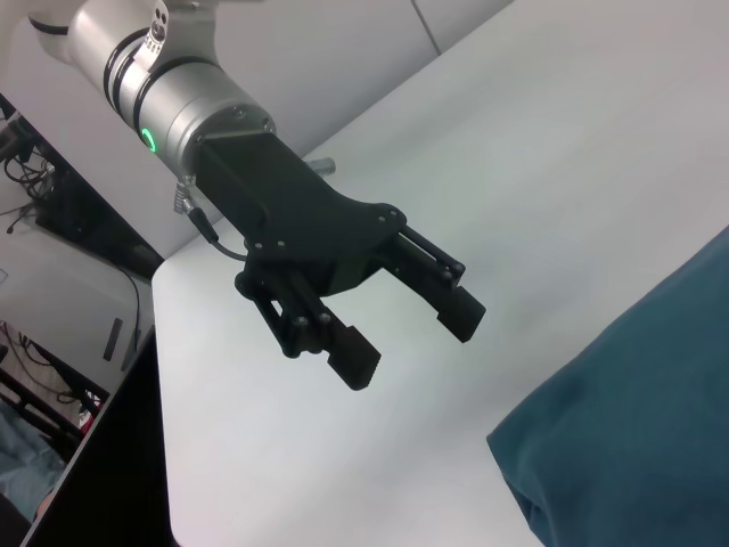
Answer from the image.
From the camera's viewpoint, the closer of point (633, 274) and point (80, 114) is point (633, 274).
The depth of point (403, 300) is 50.8 cm.
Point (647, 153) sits 47.9 cm from the camera.
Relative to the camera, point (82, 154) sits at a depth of 71.7 cm.
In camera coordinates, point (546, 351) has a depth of 40.5 cm.
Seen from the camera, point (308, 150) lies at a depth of 81.3 cm.
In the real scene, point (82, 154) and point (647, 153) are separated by 54.4 cm, point to point.
